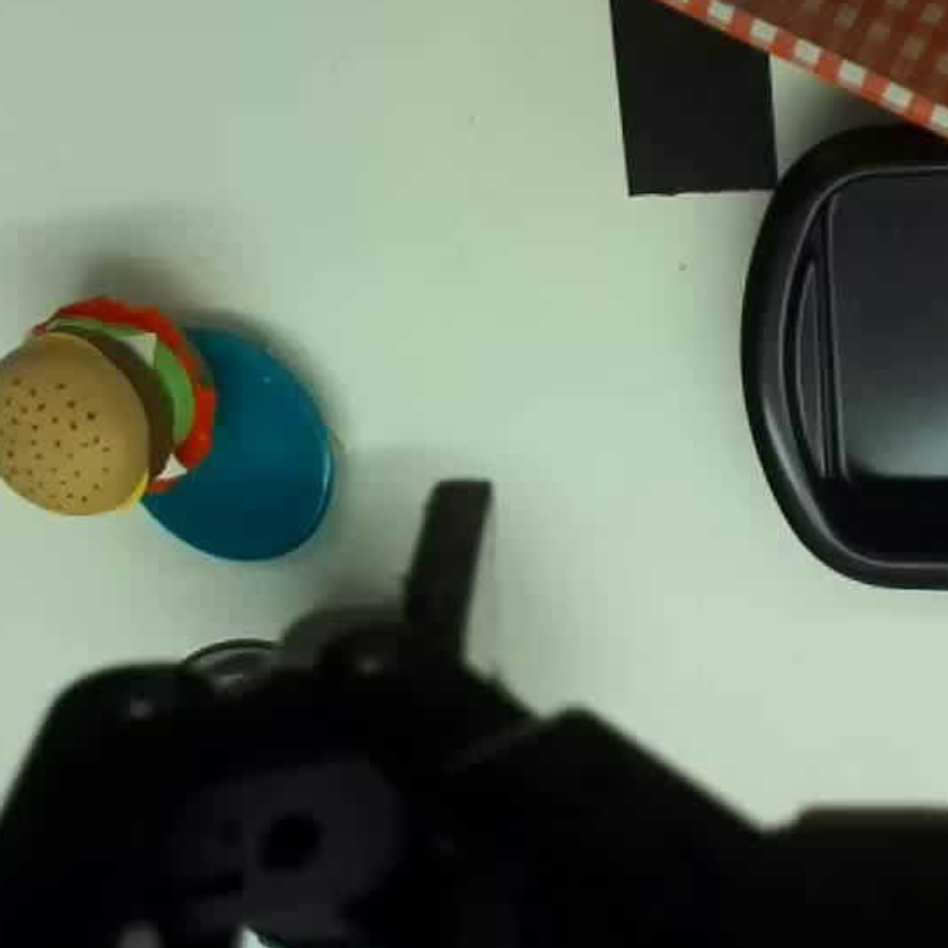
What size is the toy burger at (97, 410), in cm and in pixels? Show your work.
Real span ≈ 8.0 cm
Endpoints: (4, 481), (189, 342)
Span in the image = √((189 − 4)² + (481 − 342)²) = 231 px
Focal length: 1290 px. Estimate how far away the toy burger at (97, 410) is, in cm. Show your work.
Depth = focal length × real span ÷ span in the image = 1290 × 8.0 ÷ 231 = 44.7 cm
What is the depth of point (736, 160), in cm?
42.2
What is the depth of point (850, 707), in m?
0.481
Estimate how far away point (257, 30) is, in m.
0.446
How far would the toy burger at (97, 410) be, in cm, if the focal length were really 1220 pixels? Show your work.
Depth = focal length × real span ÷ span in the image = 1220 × 8.0 ÷ 231 = 42.3 cm
